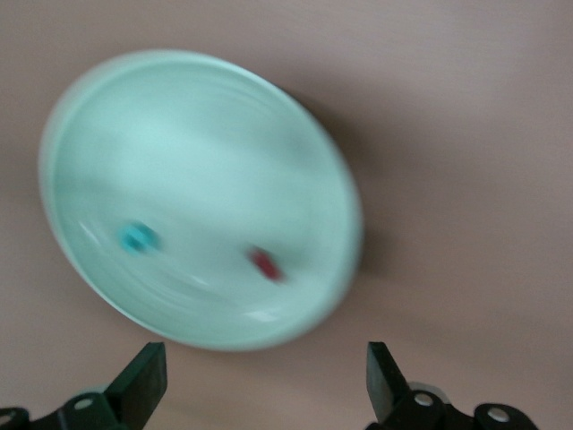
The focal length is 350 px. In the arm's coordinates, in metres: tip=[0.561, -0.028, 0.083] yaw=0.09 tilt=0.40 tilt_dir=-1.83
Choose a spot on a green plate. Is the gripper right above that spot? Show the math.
Green plate: at (200, 197)
Where the gripper would land: (291, 253)
Error right in the picture ≈ -0.062 m
Error up in the picture ≈ 0.039 m
Picture right, in the arm's axes = (cos(yaw), sin(yaw)) = (cos(0.09), sin(0.09)) = (0.996, 0.090)
Picture up, in the arm's axes = (-sin(yaw), cos(yaw)) = (-0.090, 0.996)
Move = error right · picture right + error up · picture up = -0.062 · (0.996, 0.090) + 0.039 · (-0.090, 0.996) = (-0.065, 0.033) m
New position = tip + move = (0.561, -0.028) + (-0.065, 0.033) = (0.496, 0.005) m
Length of the move = √((-0.065)² + 0.033²) = 0.073 m
Lined up (within 0.02 m)? 0.073 ≥ 0.02, so no
